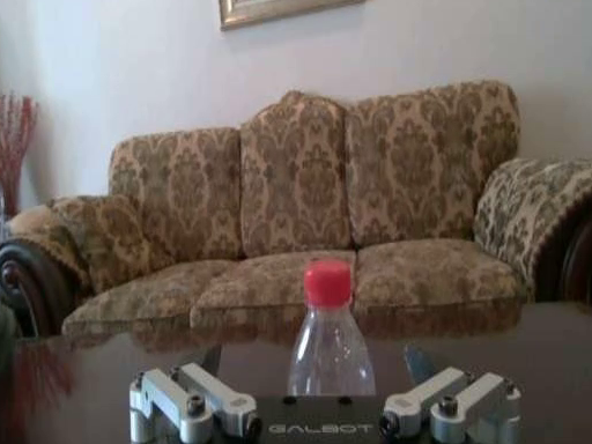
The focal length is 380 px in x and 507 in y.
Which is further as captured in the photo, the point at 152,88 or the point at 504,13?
the point at 152,88

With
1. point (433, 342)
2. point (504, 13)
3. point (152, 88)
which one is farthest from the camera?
point (152, 88)

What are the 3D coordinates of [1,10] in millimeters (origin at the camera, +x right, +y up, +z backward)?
(-1866, 1003, -2353)

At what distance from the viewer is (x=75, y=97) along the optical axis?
7.620ft

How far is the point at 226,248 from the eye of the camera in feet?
6.065

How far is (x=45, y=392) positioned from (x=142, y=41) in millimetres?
1901

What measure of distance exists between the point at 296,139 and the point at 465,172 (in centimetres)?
76.9

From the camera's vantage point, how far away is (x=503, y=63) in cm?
190.3

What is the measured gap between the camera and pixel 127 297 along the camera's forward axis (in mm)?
1395

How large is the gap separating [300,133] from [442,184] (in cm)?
67.4

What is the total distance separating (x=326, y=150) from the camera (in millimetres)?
1808

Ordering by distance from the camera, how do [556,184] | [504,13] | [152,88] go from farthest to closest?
1. [152,88]
2. [504,13]
3. [556,184]

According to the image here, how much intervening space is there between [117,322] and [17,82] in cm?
182.4

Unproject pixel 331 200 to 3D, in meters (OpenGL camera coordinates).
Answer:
(0.165, 0.076, -1.781)

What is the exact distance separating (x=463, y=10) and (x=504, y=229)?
3.338ft

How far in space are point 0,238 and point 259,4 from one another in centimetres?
204.1

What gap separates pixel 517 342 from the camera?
2.125 feet

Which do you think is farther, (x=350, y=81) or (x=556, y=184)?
(x=350, y=81)

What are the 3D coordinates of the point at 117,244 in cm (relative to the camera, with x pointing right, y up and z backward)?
(-77.3, -7.3, -160.8)

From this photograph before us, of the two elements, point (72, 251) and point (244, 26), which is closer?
point (72, 251)

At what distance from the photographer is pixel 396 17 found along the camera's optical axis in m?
1.972

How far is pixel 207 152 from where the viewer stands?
190.8 centimetres

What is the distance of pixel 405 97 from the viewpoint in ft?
5.776
